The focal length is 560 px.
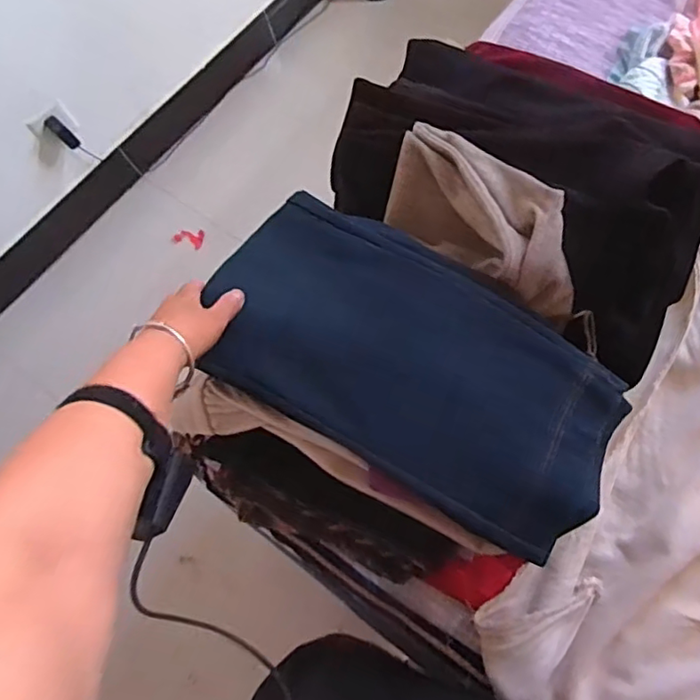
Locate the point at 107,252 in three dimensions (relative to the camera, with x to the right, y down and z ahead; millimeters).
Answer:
(-708, -294, 1826)

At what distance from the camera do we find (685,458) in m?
0.731

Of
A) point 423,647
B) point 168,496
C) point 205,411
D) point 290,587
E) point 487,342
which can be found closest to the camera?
point 168,496

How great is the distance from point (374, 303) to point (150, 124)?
144.2cm

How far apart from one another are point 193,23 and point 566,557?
5.853ft

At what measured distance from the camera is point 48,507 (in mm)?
370

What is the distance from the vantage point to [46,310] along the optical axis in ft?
5.985

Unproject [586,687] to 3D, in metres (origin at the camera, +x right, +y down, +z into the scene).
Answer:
(0.300, 0.426, 0.682)

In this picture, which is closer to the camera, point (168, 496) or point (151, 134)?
point (168, 496)

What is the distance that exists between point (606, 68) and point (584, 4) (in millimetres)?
182

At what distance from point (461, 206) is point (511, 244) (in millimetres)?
98

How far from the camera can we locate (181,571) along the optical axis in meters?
1.420

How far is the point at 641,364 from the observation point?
707 mm

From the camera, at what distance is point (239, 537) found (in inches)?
58.06

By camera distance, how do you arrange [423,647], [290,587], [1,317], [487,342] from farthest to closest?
[1,317], [290,587], [423,647], [487,342]

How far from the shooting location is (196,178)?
1.832 metres

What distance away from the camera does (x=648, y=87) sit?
0.939m

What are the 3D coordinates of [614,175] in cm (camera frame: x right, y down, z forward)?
(32.7, -21.5, 65.1)

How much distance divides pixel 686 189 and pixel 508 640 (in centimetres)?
60.5

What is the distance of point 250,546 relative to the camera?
1.477 meters

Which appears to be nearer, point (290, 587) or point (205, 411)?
point (205, 411)

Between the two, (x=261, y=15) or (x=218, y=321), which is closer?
(x=218, y=321)

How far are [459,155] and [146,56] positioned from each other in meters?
1.387
